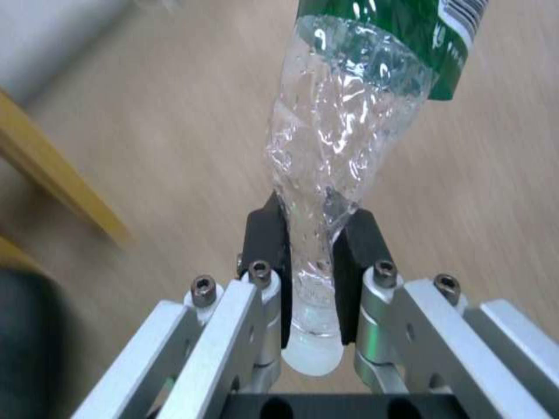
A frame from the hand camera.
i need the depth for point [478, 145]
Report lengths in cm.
around 35.8 centimeters
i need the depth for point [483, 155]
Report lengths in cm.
around 35.0 centimeters
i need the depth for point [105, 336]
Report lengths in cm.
around 37.5 centimeters
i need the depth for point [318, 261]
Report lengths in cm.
around 11.1 centimeters
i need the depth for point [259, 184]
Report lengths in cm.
around 42.6 centimeters
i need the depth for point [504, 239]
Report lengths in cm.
around 29.8 centimeters
